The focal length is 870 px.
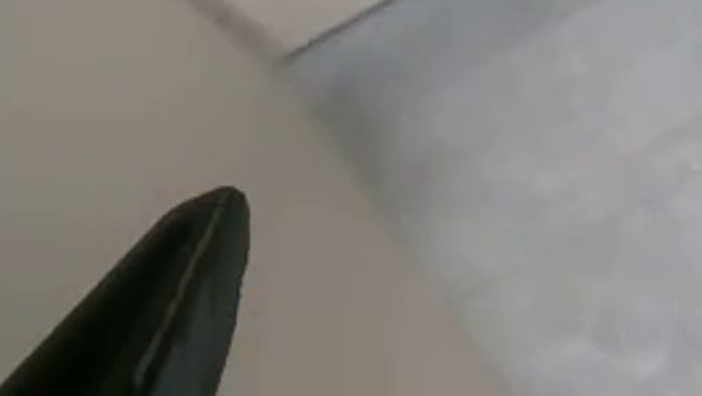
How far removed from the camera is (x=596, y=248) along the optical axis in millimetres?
743

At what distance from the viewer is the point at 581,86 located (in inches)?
30.61

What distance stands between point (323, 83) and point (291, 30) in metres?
0.14

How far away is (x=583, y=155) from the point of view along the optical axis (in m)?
0.77

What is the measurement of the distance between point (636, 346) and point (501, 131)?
0.756 feet

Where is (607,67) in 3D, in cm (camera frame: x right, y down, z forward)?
(23.4, -12.0, 77.3)

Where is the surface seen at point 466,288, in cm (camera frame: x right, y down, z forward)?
(10.4, 8.0, 76.7)

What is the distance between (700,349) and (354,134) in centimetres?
37.1

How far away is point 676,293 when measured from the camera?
0.71m

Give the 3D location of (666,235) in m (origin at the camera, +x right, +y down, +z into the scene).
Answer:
(0.276, 0.032, 0.728)

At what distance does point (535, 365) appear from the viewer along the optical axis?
0.73 metres

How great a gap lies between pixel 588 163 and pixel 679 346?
182 millimetres

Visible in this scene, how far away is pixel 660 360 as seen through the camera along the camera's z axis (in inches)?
27.62

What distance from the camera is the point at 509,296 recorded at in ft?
2.48

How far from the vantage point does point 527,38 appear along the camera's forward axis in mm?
800

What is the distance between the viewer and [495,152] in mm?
789
